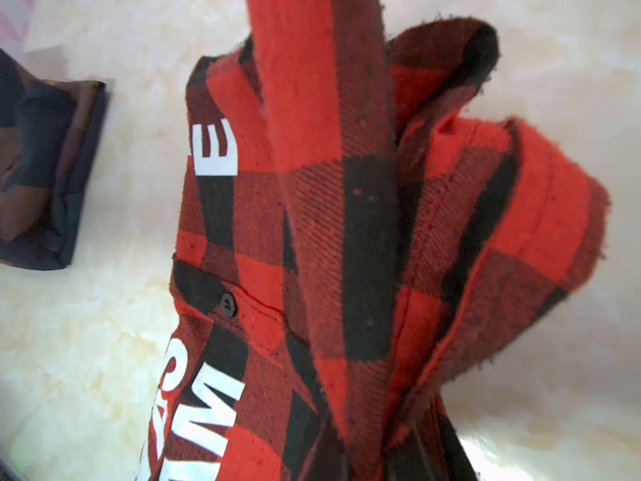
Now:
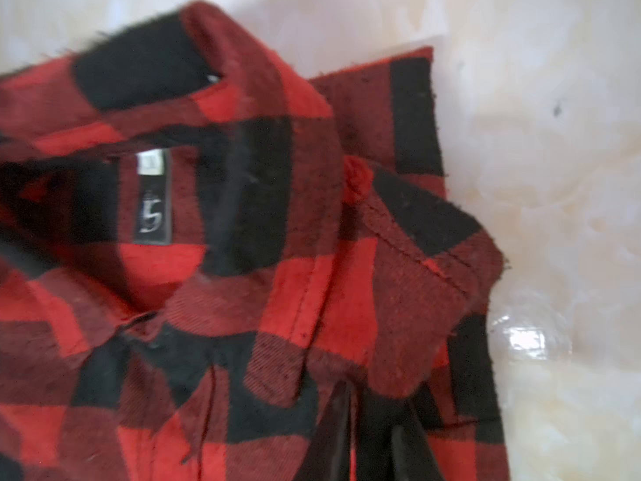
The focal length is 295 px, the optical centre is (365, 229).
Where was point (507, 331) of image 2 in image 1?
out of view
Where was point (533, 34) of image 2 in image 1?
out of view
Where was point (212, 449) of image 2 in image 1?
out of view
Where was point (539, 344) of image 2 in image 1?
out of view
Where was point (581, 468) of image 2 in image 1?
out of view
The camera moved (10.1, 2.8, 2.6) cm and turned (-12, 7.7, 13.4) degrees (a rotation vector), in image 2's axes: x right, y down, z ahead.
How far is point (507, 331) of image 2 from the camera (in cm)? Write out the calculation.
Same point in image 1: out of view, so can't triangulate
Depth ≈ 12.3 cm
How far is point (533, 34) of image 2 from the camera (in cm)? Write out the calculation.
Same point in image 1: out of view, so can't triangulate
Depth ≈ 10.6 cm
